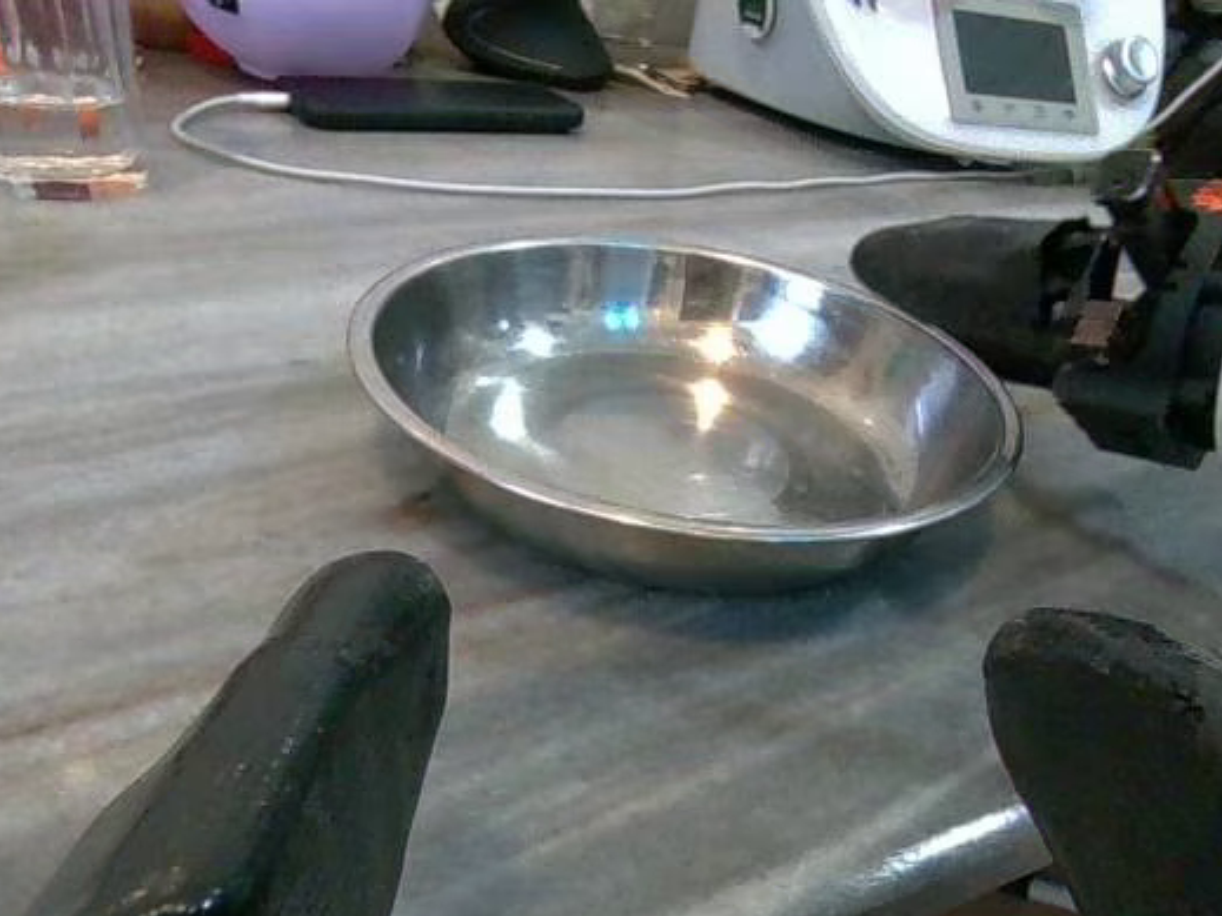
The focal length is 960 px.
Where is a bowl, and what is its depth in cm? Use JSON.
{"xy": [681, 417], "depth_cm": 24.7}
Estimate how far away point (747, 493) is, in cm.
22.3
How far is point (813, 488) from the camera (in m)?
0.23
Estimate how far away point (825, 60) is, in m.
0.54
